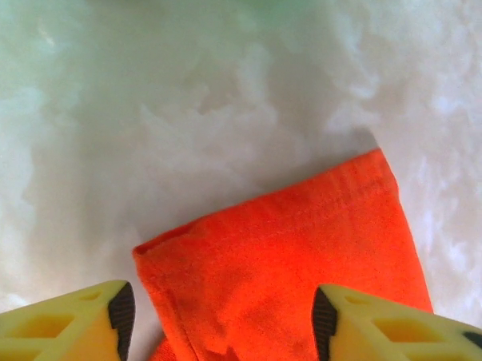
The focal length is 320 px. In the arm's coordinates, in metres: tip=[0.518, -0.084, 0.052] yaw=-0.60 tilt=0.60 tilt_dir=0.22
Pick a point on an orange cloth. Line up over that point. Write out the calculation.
Orange cloth: at (232, 278)
Where the gripper would land: (191, 271)
Gap right in the image ≈ 0.017 m
Gap up in the image ≈ -0.005 m
Image right, in the arm's axes = (cos(yaw), sin(yaw)) = (cos(-0.60), sin(-0.60)) = (0.825, -0.565)
Image up, in the arm's axes = (-sin(yaw), cos(yaw)) = (0.565, 0.825)
Move = gap right × image right + gap up × image up = 0.017 × (0.825, -0.565) + (-0.005) × (0.565, 0.825) = (0.011, -0.014) m
Target = tip + move = (0.518, -0.084) + (0.011, -0.014) = (0.529, -0.098) m
Distance to move = √(0.011² + (-0.014)²) = 0.018 m
Lined up already (within 0.02 m)? 0.018 < 0.02, so yes
